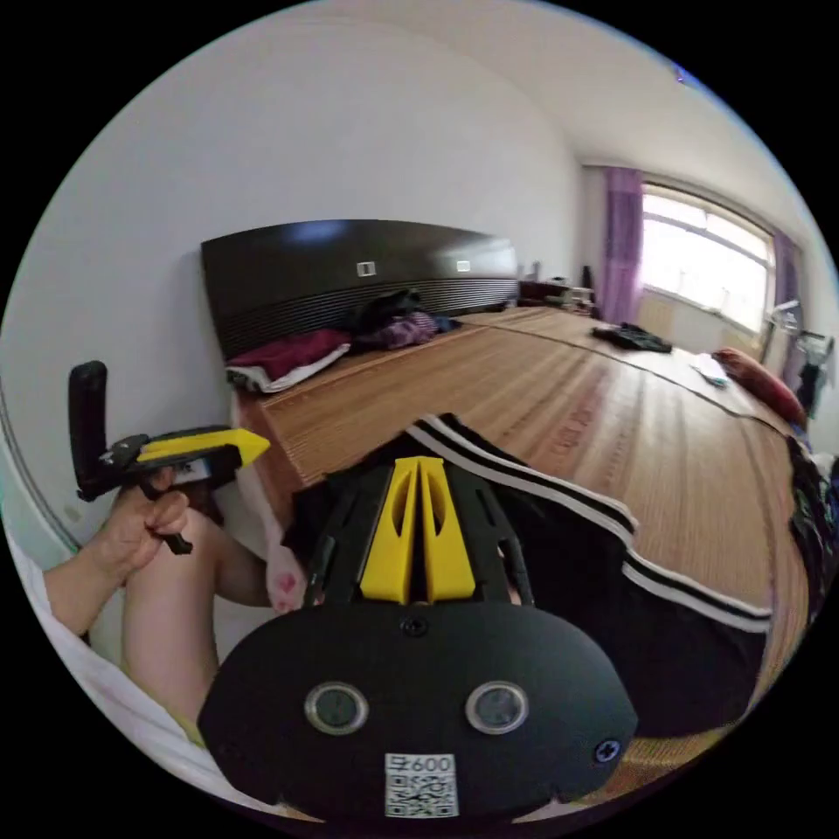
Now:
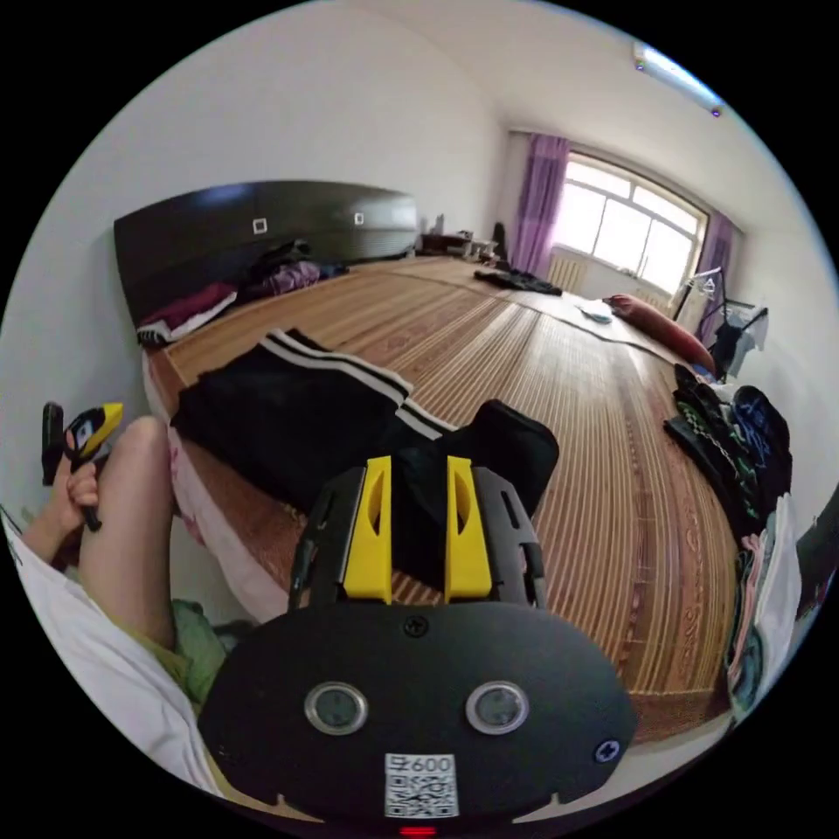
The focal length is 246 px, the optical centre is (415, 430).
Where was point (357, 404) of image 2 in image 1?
[583, 564]
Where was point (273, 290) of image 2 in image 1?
[389, 344]
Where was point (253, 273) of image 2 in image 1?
[364, 322]
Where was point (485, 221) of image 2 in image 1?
[573, 263]
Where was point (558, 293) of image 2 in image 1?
[669, 350]
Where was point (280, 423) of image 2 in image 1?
hidden
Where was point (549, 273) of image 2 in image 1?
[640, 319]
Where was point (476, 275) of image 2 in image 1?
[595, 333]
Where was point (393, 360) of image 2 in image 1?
[573, 468]
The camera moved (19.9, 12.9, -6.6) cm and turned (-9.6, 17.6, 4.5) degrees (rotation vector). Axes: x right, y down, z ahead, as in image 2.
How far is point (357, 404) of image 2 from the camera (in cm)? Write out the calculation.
Match in image 1: (583, 564)
Lens distortion: too large to triangulate
Estimated depth ≈ 34.2 cm
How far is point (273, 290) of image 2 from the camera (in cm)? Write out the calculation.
Match in image 1: (389, 344)
Lens distortion: too large to triangulate
Estimated depth ≈ 83.8 cm
